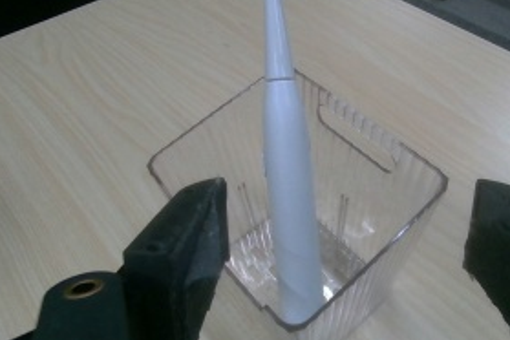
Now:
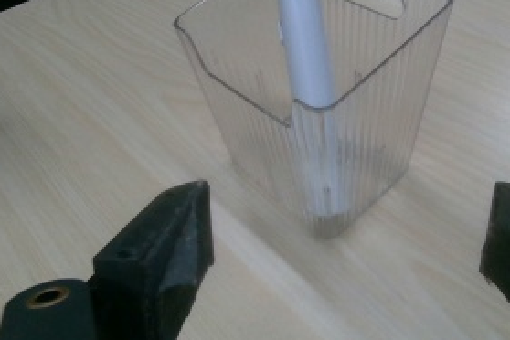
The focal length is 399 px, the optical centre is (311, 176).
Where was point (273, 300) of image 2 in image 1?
out of view
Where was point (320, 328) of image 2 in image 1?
out of view
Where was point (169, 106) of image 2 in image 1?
[149, 187]
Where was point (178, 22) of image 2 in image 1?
[152, 166]
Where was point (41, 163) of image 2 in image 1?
[9, 247]
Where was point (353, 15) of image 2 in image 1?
[343, 151]
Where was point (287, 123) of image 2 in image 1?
[259, 309]
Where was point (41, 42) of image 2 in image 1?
[22, 89]
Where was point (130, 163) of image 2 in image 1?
[103, 256]
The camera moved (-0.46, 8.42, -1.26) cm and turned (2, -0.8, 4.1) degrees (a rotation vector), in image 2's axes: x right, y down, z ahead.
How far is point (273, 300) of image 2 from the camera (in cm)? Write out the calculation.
Same point in image 1: out of view, so can't triangulate
Depth by eye ~ 21.6 cm
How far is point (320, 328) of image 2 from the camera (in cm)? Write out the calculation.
Same point in image 1: out of view, so can't triangulate
Depth by eye ~ 20.5 cm
